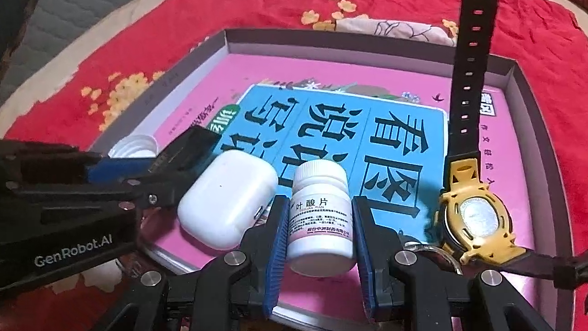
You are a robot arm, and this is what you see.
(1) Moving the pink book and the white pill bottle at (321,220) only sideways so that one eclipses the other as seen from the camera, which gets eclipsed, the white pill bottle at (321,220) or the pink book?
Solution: The pink book.
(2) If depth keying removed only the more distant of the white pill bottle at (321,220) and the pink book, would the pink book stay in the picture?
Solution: No.
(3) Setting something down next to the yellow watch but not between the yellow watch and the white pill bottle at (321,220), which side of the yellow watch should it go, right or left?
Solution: Right.
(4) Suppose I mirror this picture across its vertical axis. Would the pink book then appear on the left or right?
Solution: Left.
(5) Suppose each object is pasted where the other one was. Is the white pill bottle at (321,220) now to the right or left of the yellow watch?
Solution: Right.
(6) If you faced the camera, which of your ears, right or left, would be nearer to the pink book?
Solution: Left.
